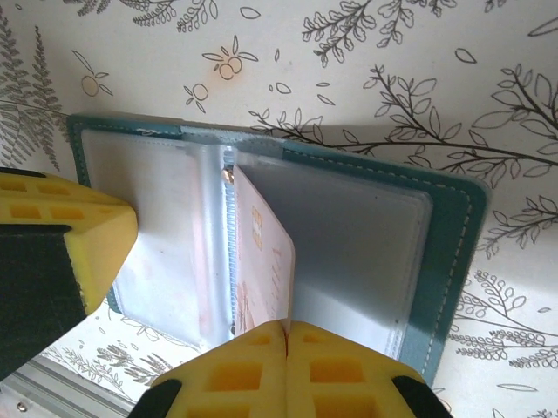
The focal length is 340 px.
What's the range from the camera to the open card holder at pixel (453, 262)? About 0.104 m.
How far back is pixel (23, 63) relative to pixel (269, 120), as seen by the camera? Roughly 0.032 m.
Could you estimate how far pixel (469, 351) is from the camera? Approximately 0.116 m.
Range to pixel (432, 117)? Estimated at 0.093 m.
